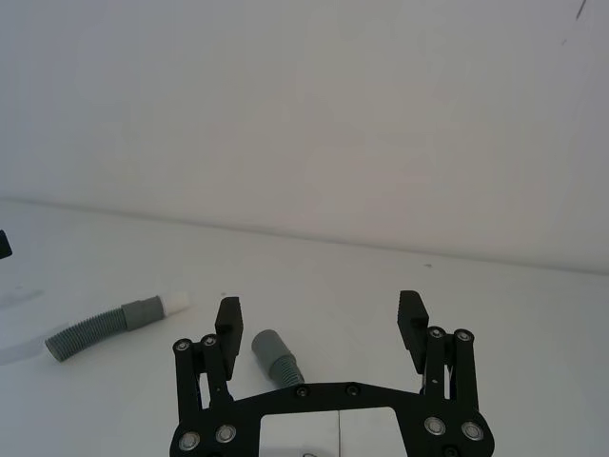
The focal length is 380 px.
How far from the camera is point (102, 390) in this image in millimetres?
325

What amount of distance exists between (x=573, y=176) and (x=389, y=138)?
9.20 inches

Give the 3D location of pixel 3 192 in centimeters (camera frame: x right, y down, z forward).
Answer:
(-54.7, -6.5, 66.8)

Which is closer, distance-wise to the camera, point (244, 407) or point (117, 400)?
point (244, 407)

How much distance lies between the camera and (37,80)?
0.54 metres

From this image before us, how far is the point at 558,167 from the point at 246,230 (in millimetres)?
431

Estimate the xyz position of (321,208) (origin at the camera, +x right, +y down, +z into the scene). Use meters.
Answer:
(0.022, -0.031, 0.559)

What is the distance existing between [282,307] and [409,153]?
25.7 cm

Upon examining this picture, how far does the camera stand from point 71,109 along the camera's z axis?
55.4cm

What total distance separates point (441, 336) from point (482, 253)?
449mm

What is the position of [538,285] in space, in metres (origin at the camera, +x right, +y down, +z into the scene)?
(0.295, 0.072, 0.472)

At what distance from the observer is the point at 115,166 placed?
59.4 centimetres

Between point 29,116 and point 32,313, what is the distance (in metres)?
0.34

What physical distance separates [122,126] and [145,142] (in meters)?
0.04

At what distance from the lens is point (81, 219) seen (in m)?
0.59

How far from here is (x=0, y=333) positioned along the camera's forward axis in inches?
14.78

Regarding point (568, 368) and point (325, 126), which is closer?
point (568, 368)

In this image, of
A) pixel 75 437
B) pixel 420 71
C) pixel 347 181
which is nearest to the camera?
pixel 75 437

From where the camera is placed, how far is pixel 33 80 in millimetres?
542

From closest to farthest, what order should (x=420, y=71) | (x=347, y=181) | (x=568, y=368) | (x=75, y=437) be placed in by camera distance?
1. (x=75, y=437)
2. (x=568, y=368)
3. (x=420, y=71)
4. (x=347, y=181)

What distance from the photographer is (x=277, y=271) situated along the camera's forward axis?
48.3 centimetres

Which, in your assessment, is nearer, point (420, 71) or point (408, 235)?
point (420, 71)

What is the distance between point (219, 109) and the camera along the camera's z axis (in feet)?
1.68
